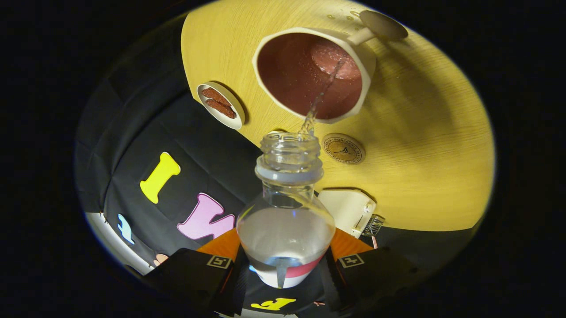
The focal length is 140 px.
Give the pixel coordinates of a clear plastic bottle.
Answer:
(287, 212)

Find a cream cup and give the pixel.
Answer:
(313,73)

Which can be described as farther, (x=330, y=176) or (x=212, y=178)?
(x=212, y=178)

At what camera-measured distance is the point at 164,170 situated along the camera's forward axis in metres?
0.554

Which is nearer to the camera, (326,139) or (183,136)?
(326,139)

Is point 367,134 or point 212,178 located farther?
point 212,178

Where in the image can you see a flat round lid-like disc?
(382, 24)

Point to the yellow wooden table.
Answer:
(420,154)

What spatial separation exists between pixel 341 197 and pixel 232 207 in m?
0.489

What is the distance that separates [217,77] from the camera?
285mm

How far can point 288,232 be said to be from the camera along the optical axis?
7.4 centimetres

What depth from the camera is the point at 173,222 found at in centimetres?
52.5

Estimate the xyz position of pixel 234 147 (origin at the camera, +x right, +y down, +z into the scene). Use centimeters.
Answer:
(-25.4, -9.6, 66.9)

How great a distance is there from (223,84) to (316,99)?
312 mm

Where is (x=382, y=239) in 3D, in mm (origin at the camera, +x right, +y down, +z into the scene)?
(680, 604, 714)

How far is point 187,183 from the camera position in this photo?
584 mm

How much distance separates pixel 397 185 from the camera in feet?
0.887

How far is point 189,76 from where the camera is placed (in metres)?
0.331

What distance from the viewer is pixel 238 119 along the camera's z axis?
0.448 m

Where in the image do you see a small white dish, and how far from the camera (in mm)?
[220,104], 381 mm

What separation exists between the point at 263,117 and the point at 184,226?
0.708 m

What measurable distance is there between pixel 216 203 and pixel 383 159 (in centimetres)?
67.7

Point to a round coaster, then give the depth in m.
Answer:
(343, 149), 0.285 m
